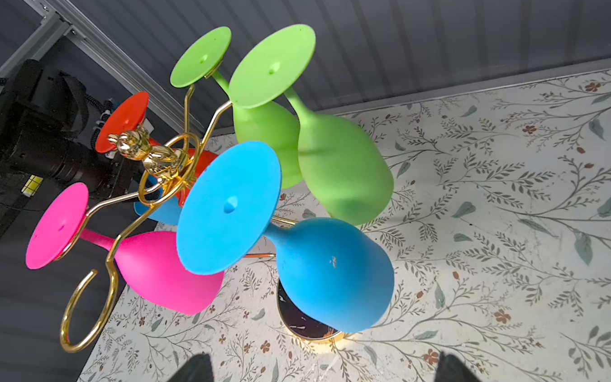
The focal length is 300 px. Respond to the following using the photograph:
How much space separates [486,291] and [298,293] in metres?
0.256

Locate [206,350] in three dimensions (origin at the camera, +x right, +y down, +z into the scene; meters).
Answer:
(-0.166, 0.253, 0.521)

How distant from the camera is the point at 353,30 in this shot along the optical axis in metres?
0.523

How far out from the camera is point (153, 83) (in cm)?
83.2

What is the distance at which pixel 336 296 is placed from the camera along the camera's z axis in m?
0.217

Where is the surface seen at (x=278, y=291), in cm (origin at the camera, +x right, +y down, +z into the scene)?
(-4.1, 14.8, 47.6)

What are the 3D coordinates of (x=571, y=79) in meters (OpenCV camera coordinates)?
(0.381, -0.149, 0.415)

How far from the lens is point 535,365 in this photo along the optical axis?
11.41 inches

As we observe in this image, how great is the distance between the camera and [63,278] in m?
0.697

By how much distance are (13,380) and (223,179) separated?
30.60 inches

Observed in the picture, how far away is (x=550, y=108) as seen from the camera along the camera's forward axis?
409 millimetres

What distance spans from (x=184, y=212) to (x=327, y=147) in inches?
5.10

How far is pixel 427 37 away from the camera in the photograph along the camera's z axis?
19.24 inches

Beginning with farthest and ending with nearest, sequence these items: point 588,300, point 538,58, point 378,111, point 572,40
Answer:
point 378,111, point 538,58, point 572,40, point 588,300

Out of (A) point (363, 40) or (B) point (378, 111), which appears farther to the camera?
(B) point (378, 111)

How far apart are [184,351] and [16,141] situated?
0.382 meters

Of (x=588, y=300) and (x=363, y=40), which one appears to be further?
(x=363, y=40)

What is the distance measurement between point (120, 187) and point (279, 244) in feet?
1.181

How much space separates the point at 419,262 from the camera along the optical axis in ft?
1.321

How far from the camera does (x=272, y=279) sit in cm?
52.2

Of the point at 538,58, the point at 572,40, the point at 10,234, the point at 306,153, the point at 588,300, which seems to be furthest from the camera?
the point at 10,234

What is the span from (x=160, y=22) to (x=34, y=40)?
0.825 feet

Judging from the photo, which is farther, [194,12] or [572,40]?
[194,12]
